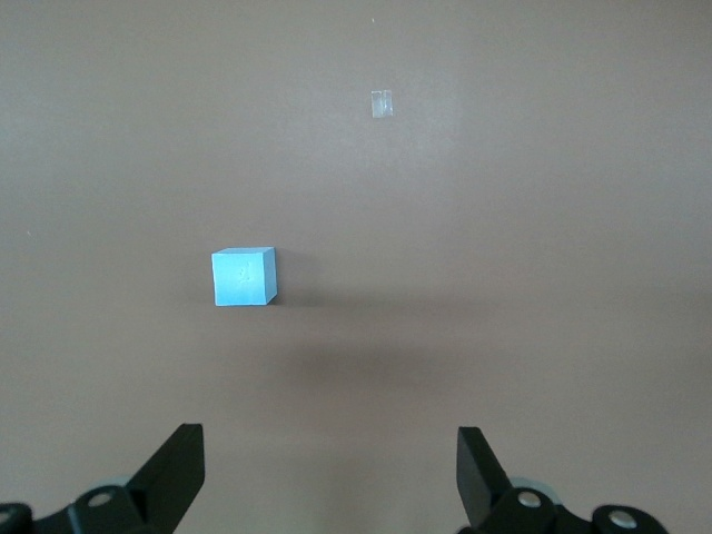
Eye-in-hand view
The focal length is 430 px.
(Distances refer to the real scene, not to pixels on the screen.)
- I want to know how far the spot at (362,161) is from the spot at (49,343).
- roughly 0.469 meters
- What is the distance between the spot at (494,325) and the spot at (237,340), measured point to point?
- roughly 0.328 meters
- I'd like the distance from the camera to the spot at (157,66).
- roughly 0.492 meters
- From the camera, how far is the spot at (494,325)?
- roughly 0.542 meters
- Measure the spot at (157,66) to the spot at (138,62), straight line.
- roughly 0.022 meters
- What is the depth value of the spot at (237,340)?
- roughly 0.555 meters
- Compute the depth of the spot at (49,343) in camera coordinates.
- roughly 0.560 meters
